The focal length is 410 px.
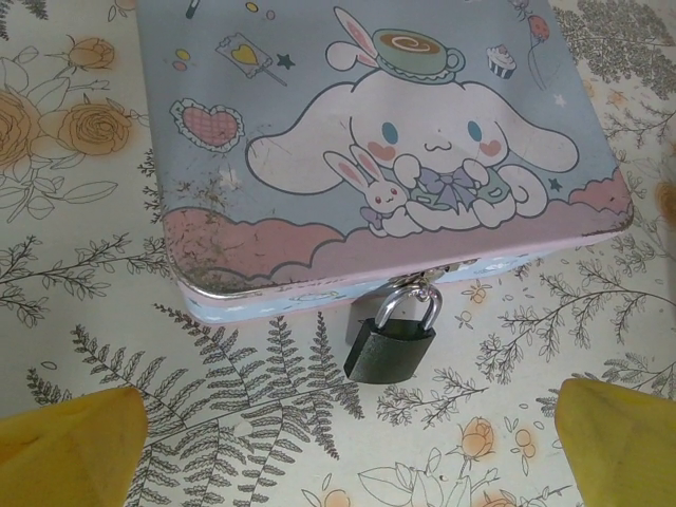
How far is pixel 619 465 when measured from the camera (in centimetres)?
7.3

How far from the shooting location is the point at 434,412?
0.189 metres

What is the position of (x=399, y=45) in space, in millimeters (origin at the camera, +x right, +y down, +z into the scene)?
(21, -75, 148)

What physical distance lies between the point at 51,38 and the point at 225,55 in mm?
121

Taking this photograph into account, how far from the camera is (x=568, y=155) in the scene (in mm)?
160

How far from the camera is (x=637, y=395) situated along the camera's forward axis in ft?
0.264

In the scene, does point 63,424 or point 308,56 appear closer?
point 63,424

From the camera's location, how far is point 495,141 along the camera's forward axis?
15.0 centimetres

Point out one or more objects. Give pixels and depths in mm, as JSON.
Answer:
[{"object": "small dark padlock", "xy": [389, 349], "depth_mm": 164}, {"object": "pale blue cartoon tin", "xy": [370, 136], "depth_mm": 132}]

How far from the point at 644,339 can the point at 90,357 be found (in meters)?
0.291

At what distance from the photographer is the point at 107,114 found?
7.20 inches

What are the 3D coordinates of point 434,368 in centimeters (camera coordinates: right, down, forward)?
(4.4, 5.4, 19.6)

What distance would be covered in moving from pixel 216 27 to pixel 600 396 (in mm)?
140

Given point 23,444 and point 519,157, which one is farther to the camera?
point 519,157

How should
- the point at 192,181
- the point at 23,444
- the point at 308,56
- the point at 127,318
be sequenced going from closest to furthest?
1. the point at 23,444
2. the point at 192,181
3. the point at 308,56
4. the point at 127,318

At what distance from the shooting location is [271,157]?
11.9cm

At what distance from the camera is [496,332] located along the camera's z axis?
213 mm

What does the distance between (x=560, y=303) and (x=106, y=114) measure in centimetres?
25.2
